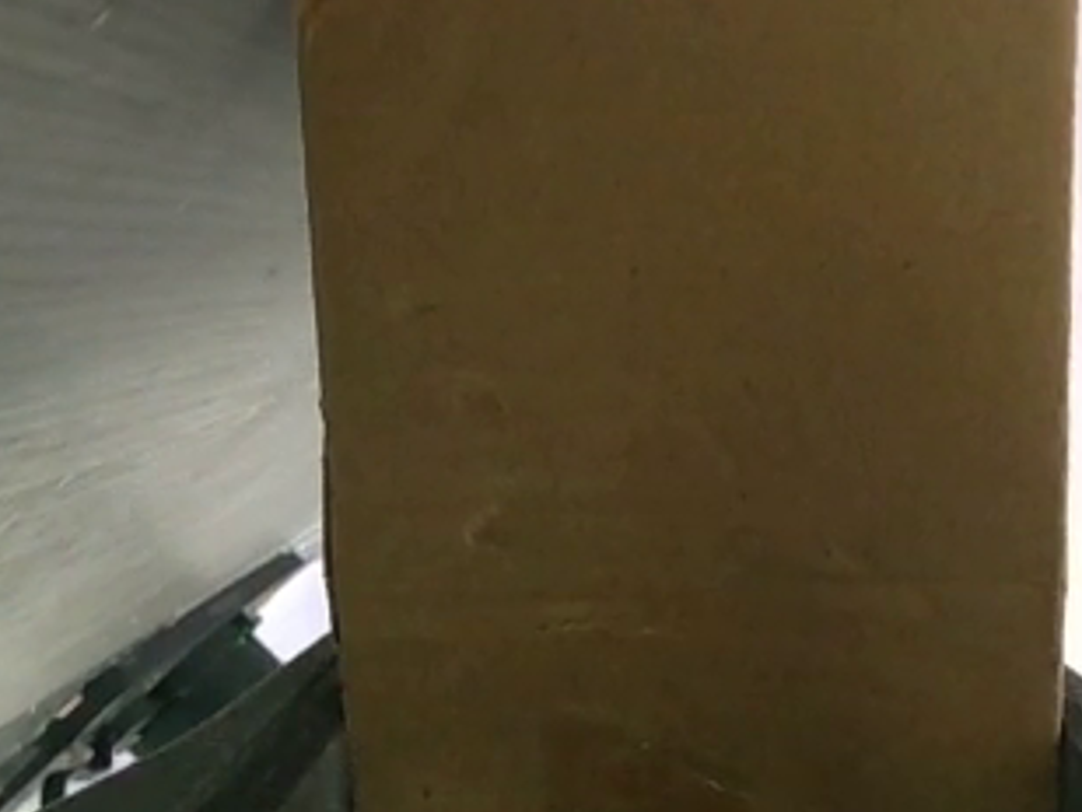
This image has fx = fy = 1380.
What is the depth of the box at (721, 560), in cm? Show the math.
True size ≈ 5.9 cm
Edge pixels: (329, 572), (1064, 551)
Size in pixels = √((1064 − 329)² + (572 − 551)²) = 735 px
Depth = focal length × true size / size in pixels = 1380 × 5.9 / 735 = 11.1 cm
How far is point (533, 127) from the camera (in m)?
0.103
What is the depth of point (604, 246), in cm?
10.5
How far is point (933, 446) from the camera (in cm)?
10.7
